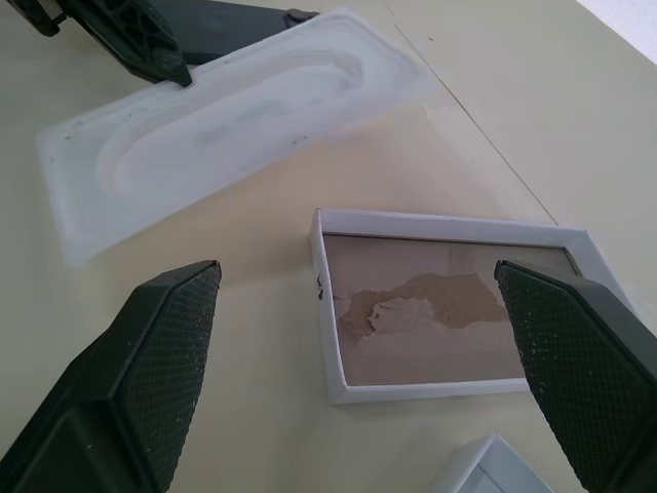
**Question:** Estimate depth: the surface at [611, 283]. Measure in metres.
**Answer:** 0.257 m.

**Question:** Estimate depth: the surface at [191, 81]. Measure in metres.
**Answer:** 0.210 m.

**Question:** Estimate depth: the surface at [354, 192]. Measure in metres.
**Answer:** 0.249 m.

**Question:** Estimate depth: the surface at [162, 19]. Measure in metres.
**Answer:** 0.200 m.

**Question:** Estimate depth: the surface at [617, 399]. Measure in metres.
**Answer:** 0.060 m.

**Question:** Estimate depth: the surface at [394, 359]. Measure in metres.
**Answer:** 0.191 m.

